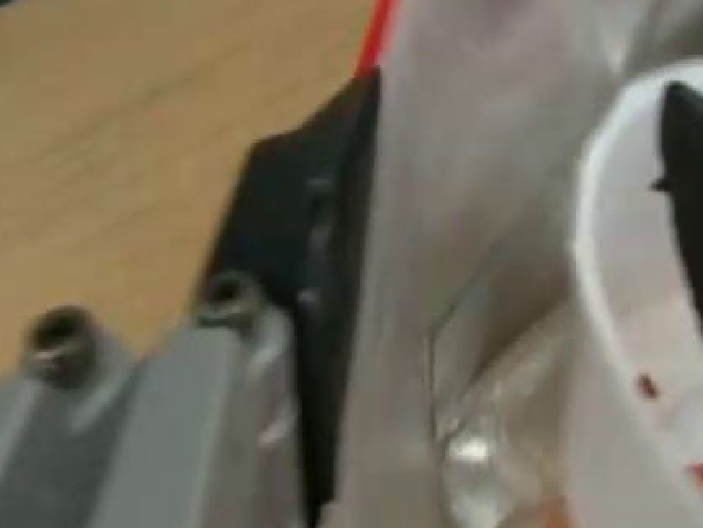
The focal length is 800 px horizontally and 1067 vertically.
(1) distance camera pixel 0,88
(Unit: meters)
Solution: About 0.564 meters.
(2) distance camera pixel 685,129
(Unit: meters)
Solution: About 0.114 meters.
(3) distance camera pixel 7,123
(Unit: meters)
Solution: About 0.549 meters.
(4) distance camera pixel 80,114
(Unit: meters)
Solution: About 0.542 meters.
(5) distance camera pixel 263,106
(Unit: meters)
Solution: About 0.520 meters.
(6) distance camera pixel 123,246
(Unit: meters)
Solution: About 0.490 meters.
